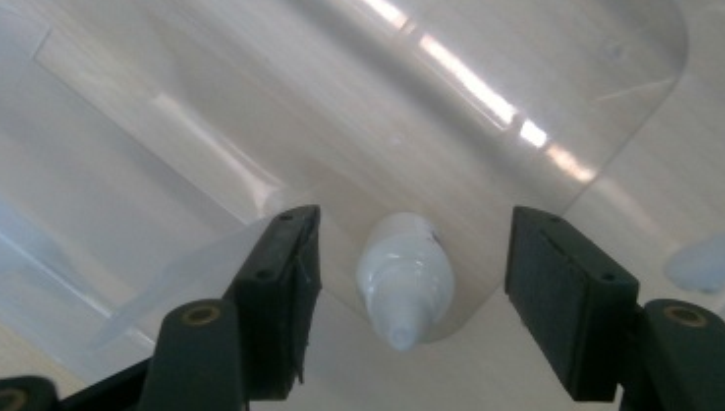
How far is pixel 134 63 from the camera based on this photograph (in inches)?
7.18

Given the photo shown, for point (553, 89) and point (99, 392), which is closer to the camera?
point (99, 392)

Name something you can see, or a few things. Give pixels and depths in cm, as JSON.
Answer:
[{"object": "small white nozzle-tipped bottle", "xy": [405, 276], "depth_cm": 11.8}, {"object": "bin floor", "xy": [256, 101], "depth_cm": 18.0}]

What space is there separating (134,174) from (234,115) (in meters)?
0.053

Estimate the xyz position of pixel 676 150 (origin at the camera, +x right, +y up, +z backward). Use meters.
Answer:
(0.128, 0.022, -0.169)

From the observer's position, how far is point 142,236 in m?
0.194

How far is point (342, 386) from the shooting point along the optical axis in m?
0.196

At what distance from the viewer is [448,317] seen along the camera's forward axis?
0.614 feet

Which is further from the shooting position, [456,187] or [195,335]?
[456,187]

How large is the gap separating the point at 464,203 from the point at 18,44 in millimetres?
201

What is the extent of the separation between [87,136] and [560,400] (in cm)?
24.0

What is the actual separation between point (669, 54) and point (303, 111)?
148mm

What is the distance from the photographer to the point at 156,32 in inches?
7.07

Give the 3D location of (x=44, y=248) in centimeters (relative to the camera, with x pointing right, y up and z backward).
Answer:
(-14.6, -2.0, -19.9)

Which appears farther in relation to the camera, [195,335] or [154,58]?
[154,58]

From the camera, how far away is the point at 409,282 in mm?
115

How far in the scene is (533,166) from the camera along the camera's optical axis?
175 mm

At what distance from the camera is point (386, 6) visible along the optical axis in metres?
0.171
